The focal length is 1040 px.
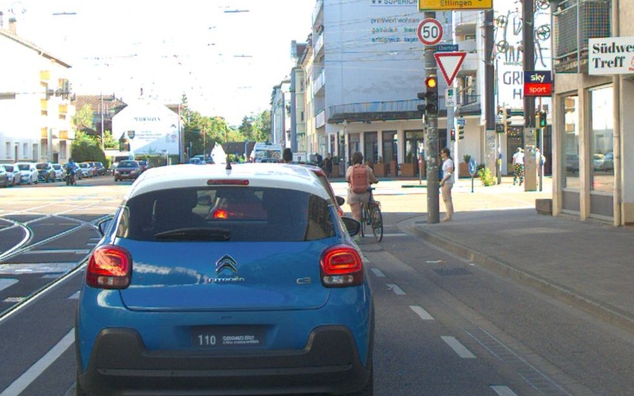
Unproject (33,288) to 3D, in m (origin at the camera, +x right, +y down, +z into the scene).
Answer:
(-3.38, 1.02, 12.45)

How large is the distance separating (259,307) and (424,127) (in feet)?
211

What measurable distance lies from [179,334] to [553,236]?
41.8 ft

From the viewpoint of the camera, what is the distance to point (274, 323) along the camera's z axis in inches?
218

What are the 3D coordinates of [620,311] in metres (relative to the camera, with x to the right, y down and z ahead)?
(2.82, 1.00, 9.58)

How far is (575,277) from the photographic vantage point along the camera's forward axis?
1205cm

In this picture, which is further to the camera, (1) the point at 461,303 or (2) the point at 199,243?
(1) the point at 461,303

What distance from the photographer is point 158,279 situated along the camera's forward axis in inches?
220

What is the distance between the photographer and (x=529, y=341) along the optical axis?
8.92 metres

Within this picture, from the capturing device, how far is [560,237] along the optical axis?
56.3 feet

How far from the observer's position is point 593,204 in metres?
21.0

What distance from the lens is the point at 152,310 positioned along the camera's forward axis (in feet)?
18.2

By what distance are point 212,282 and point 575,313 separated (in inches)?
221

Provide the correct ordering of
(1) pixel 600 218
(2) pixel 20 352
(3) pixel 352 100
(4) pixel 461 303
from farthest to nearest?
(3) pixel 352 100 > (1) pixel 600 218 > (4) pixel 461 303 > (2) pixel 20 352

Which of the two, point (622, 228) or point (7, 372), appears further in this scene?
point (622, 228)

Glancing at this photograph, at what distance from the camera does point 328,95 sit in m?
73.9

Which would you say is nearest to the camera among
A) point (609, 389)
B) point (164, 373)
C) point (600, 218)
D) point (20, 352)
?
point (164, 373)

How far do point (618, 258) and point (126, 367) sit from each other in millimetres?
9630

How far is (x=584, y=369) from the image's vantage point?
7703mm

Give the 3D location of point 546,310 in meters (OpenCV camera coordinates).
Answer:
(2.32, 1.09, 10.47)

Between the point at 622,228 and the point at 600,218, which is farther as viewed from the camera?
the point at 600,218

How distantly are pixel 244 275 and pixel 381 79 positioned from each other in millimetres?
68992

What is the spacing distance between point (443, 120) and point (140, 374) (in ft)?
209
